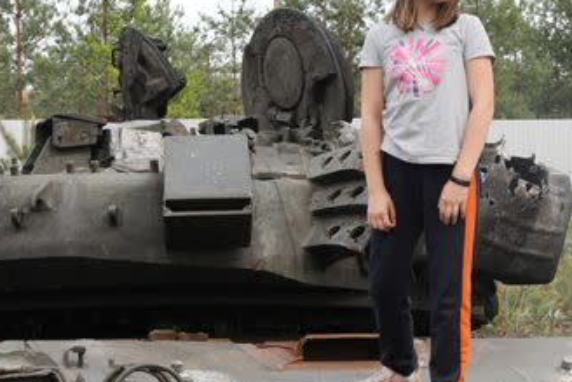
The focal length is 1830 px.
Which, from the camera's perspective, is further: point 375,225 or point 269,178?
point 269,178

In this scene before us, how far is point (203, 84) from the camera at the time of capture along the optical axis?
30.2m

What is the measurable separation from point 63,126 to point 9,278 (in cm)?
118

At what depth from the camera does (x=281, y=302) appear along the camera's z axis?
8.31 m

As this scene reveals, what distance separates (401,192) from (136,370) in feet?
3.99

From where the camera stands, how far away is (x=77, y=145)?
29.6 feet

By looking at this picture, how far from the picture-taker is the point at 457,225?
6763 millimetres

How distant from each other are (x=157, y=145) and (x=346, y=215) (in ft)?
4.46

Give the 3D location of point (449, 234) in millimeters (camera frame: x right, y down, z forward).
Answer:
(602, 161, 6755)

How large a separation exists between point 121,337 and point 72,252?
30.9 inches

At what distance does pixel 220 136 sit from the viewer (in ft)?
27.3

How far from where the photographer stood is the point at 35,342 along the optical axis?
731 centimetres

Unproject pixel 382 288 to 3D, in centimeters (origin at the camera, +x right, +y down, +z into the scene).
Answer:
(37, 37, 696)

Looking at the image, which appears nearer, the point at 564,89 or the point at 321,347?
the point at 321,347

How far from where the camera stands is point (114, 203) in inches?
318

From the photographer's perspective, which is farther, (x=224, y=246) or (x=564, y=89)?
(x=564, y=89)

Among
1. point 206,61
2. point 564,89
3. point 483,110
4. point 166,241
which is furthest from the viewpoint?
point 564,89

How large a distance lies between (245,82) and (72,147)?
3.83 feet

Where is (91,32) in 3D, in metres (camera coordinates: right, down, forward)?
(-3.22, -2.63, 30.22)

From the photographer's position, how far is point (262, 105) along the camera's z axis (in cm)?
966

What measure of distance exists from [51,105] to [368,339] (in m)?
24.5

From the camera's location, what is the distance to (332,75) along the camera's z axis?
9.25 meters

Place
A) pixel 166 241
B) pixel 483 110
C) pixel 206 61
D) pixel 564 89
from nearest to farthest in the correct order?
pixel 483 110 < pixel 166 241 < pixel 206 61 < pixel 564 89
